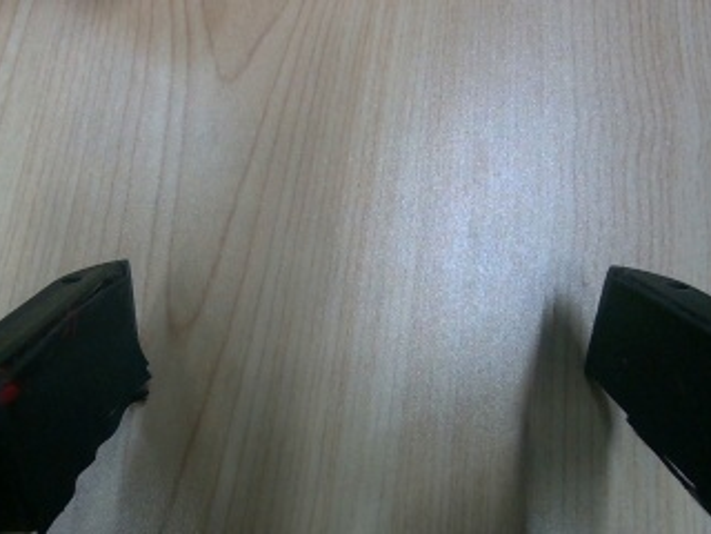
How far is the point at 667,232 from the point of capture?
110 mm

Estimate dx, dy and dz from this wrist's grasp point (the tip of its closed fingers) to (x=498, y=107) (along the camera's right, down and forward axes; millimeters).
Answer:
(32, -44, 0)

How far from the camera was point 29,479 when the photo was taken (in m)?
0.059

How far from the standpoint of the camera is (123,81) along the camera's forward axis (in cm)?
10.9

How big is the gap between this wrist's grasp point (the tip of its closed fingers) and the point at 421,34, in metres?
0.066

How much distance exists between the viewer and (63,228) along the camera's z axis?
99mm

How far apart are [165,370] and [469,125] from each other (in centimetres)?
8.5

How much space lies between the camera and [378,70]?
114mm

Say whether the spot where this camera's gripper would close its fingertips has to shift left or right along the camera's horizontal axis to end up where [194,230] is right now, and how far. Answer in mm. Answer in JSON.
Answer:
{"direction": "left", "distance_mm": 35}

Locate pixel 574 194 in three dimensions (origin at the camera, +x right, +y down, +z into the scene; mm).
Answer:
(48, -16, 110)

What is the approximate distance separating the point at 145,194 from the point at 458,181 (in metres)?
0.069

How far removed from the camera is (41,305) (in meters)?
0.067

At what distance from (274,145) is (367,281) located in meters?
0.037

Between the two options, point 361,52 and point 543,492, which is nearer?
point 543,492

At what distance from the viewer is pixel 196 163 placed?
0.105 m

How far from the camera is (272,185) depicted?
0.105 metres

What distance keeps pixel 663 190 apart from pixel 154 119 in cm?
11.6

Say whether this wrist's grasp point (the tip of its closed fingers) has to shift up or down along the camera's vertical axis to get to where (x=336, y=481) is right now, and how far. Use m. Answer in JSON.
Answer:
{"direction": "down", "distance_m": 0.033}

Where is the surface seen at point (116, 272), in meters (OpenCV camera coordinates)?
(-0.040, 0.001, 0.077)

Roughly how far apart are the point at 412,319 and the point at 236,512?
0.165ft

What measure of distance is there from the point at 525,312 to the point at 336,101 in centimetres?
6.3

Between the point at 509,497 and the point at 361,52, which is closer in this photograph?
the point at 509,497

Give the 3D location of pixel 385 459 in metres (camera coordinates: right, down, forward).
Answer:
(0.006, 0.037, 0.093)

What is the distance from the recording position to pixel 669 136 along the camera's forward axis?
11.6 cm
